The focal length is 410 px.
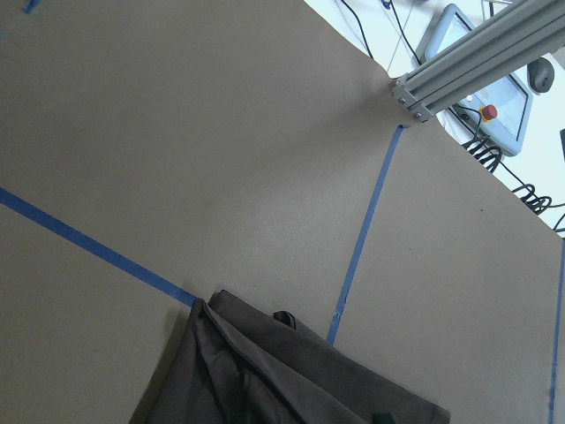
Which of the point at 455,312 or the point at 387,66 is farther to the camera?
the point at 387,66

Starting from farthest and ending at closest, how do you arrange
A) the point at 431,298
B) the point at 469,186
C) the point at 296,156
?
the point at 469,186 → the point at 431,298 → the point at 296,156

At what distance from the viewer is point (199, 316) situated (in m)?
0.361

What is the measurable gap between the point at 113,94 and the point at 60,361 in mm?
230

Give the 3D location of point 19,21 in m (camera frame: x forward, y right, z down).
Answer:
(0.347, -0.224, -0.164)

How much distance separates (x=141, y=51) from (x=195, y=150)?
109mm

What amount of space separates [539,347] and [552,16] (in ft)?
1.515

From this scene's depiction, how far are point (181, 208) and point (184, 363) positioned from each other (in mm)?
136

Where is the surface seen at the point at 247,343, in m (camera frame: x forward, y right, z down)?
(0.377, -0.032, 0.118)

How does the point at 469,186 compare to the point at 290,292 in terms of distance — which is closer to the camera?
the point at 290,292

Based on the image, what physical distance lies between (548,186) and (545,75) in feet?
1.004

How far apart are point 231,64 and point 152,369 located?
31.8cm

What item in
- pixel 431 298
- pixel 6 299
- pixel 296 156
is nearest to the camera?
pixel 6 299

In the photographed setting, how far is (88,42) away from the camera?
374 millimetres

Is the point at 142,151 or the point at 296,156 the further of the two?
the point at 296,156

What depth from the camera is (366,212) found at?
0.500 m

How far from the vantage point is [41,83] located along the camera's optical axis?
1.130 feet

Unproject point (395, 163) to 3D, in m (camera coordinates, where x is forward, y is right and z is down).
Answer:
(0.549, 0.151, -0.068)

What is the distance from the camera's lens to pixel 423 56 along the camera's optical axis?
828 mm

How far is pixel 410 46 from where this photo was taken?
0.814 meters

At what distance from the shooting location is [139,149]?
37.3 cm

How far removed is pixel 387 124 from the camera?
55.9cm

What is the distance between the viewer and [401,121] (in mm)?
575
